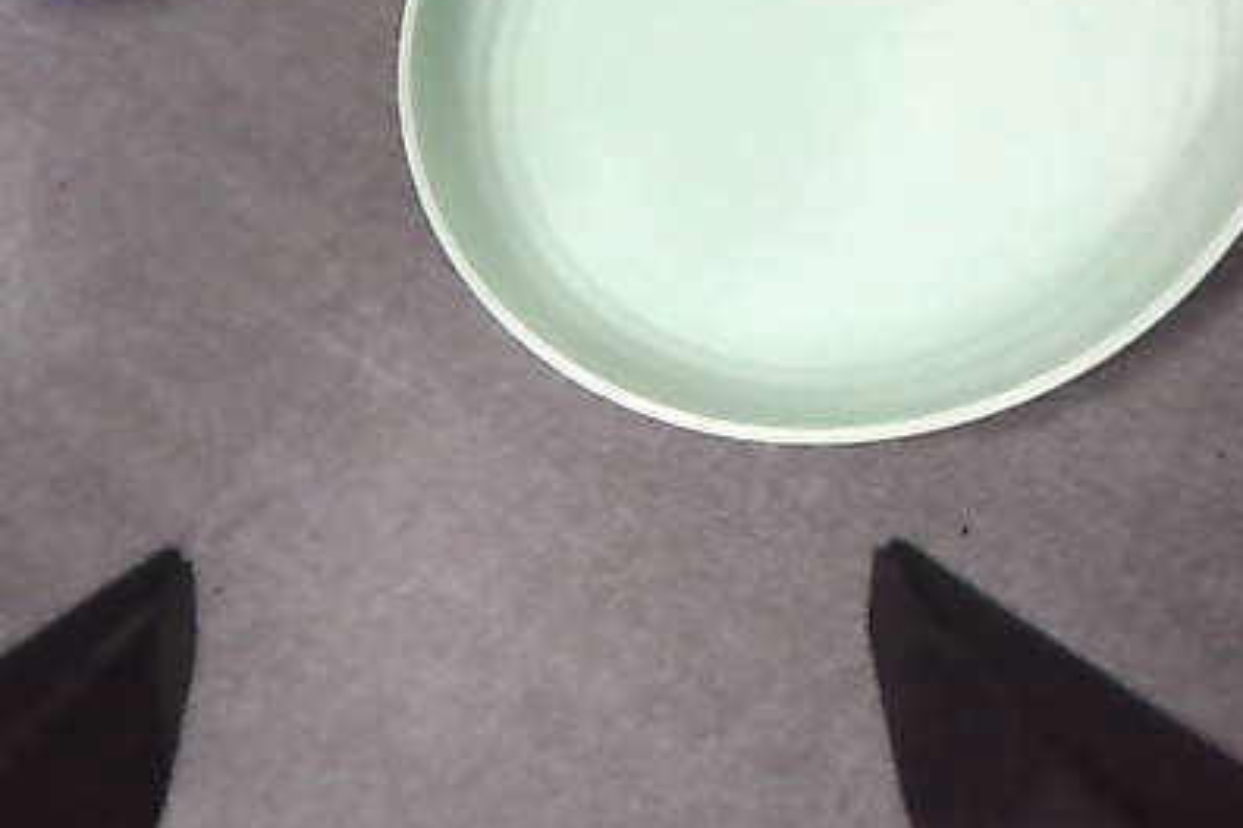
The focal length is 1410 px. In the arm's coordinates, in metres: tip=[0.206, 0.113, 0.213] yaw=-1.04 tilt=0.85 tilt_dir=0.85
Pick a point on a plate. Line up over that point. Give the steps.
Plate: pixel (864, 23)
Where the gripper would land: (844, 766)
Gap right in the image ~ 0.021 m
Gap up in the image ~ 0.166 m
Image right, in the arm's axes = (cos(yaw), sin(yaw)) = (cos(-1.04), sin(-1.04)) = (0.506, -0.862)
Image up, in the arm's axes = (-sin(yaw), cos(yaw)) = (0.862, 0.506)
Move = gap right * image right + gap up * image up = 0.021 * (0.506, -0.862) + 0.166 * (0.862, 0.506) = (0.154, 0.066) m
Goal = tip + move = (0.206, 0.113) + (0.154, 0.066) = (0.360, 0.179) m
Length of the move = sqrt(0.154**2 + 0.066**2) = 0.168 m
Lined up before the move (within 0.02 m)? 0.168 >= 0.02, so no
